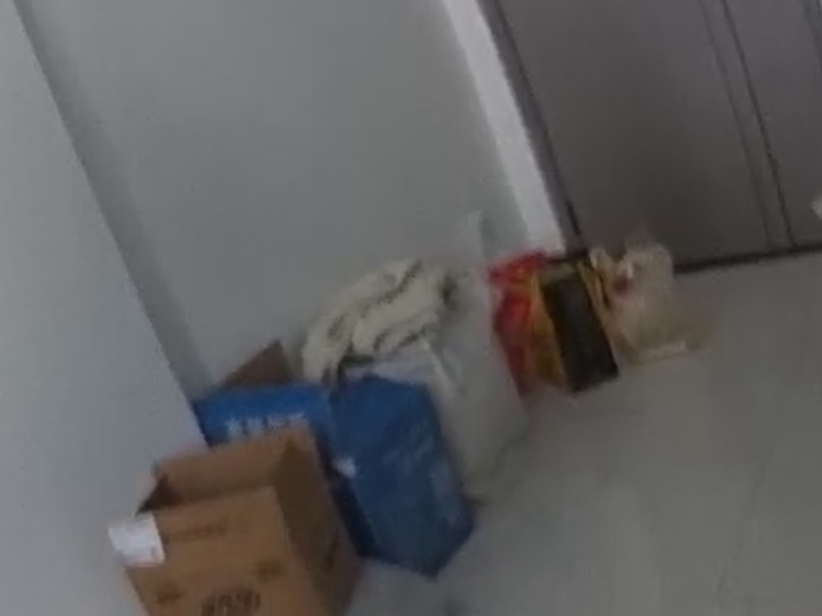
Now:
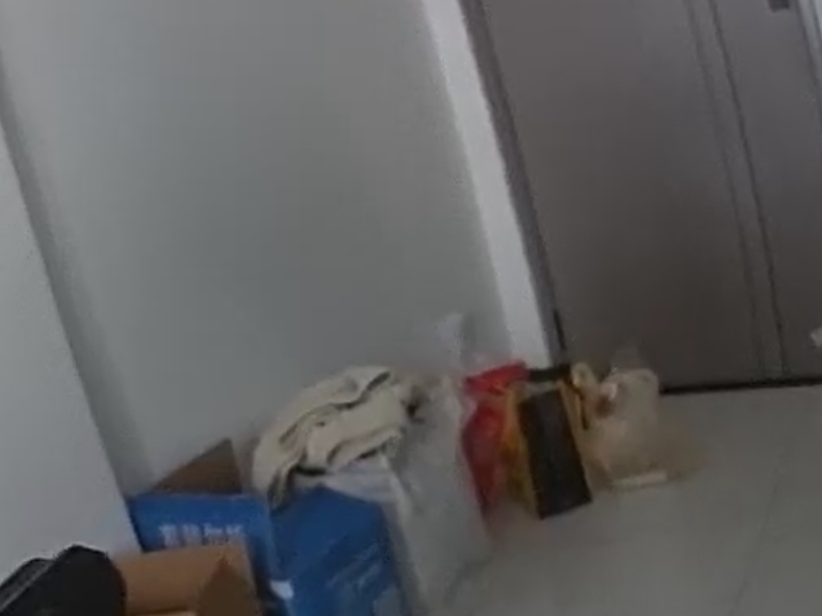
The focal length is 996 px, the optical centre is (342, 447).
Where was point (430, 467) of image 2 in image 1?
[467, 349]
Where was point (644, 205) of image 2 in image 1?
[641, 95]
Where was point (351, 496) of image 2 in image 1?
[397, 381]
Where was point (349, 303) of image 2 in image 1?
[374, 209]
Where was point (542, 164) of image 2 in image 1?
[541, 66]
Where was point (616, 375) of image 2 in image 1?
[631, 255]
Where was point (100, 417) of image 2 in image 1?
[160, 330]
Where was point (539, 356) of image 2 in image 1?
[556, 244]
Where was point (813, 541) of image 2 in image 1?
out of view
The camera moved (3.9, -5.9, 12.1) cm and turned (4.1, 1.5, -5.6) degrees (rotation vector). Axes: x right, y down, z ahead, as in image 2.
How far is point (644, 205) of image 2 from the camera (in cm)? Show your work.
In image 1: (641, 95)
Lens distortion: too large to triangulate
Depth: about 230.5 cm
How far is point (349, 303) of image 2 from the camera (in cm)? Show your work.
In image 1: (374, 209)
Lens distortion: small
Without the rotation = (374, 209) rotated by (-4.1, -1.5, 5.6) degrees = (367, 286)
Disparity in x = 367 - 349 = 18 px
Pixels from centre = 367 - 342 = 25 px
Depth = (focal length * move right - pixels from centre * move ahead) / disparity = (996 * 3.9 - 25 * 12.1) / 18 = (3884.4 - 302.5) / 18 = 3581.9 / 18 = 199.0 cm
